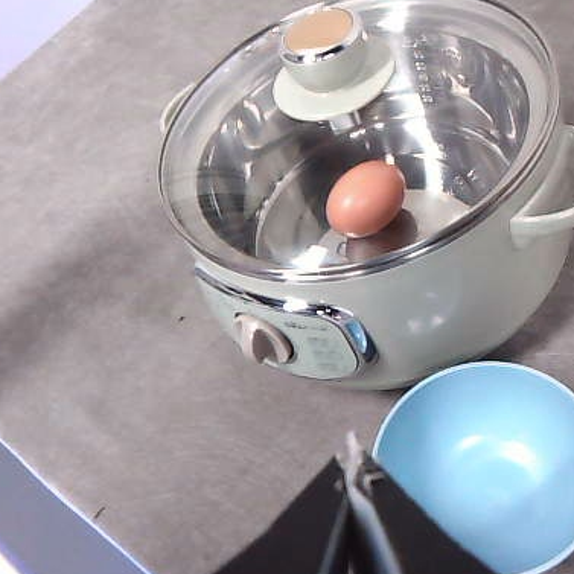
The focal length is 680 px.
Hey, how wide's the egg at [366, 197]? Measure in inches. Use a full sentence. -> The width across the egg at [366, 197] works out to 2.2 inches.
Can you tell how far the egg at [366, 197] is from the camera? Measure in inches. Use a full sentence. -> The range from the camera to the egg at [366, 197] is 17.2 inches.
